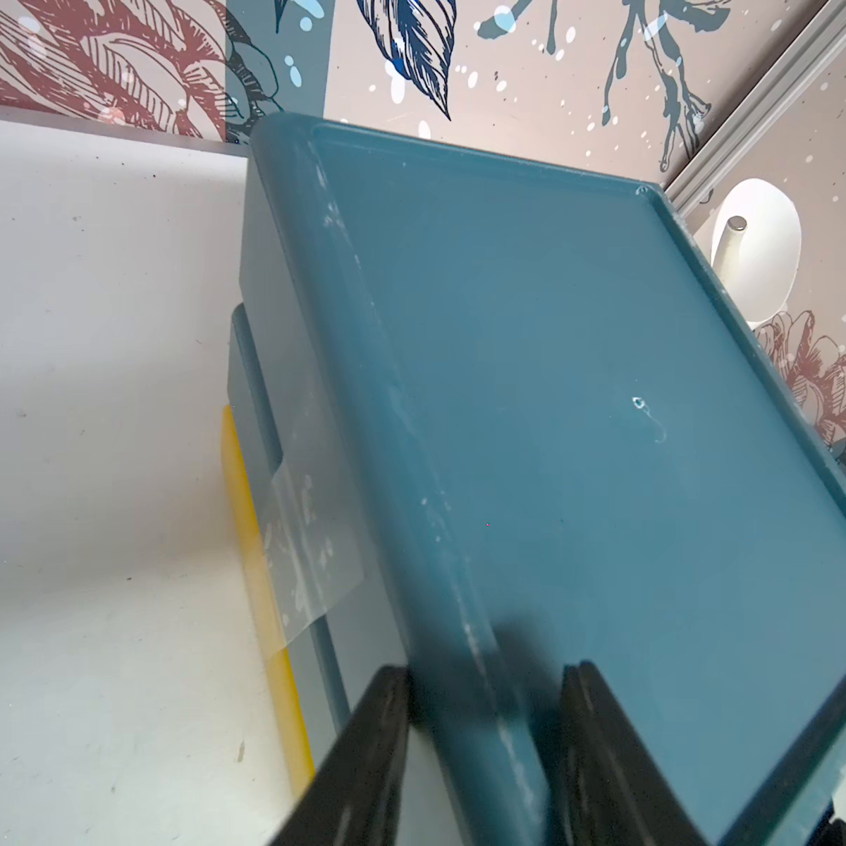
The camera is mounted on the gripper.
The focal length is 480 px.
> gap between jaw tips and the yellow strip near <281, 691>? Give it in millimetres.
210
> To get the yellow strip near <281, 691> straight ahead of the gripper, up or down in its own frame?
down
